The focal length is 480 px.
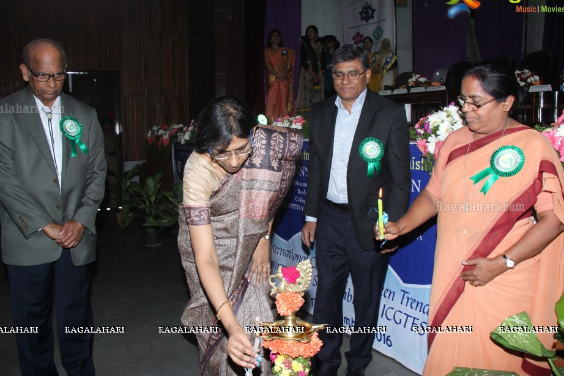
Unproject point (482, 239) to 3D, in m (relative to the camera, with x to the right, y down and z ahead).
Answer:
(0.78, 0.20, 1.87)

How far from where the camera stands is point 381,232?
1.75 meters

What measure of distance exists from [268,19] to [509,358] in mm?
7930

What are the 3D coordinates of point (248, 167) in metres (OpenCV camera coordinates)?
(-0.13, -0.08, 1.86)

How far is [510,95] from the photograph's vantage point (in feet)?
6.09

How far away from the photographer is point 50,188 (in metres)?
2.41

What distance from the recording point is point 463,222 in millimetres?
1925

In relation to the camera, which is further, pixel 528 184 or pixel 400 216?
pixel 400 216

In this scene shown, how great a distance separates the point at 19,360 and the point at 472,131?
243 centimetres

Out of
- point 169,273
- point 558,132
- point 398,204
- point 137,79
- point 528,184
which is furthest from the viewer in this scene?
point 137,79

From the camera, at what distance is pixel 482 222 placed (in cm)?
187

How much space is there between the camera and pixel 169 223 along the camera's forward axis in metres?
5.76

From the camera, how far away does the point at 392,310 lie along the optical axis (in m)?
3.03

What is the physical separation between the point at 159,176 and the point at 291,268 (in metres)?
5.21

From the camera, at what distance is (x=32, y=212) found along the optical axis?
2.36 m

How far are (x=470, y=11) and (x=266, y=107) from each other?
16.6ft

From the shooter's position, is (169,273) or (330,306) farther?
(169,273)

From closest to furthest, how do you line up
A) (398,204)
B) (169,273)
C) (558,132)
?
(558,132), (398,204), (169,273)

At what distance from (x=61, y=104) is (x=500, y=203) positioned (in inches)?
84.2

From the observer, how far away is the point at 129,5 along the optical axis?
9.09 metres

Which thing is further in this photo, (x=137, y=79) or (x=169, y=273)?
(x=137, y=79)

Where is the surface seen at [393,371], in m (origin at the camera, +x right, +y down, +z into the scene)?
(0.67, 1.11, 2.90)

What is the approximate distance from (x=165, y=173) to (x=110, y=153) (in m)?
1.54
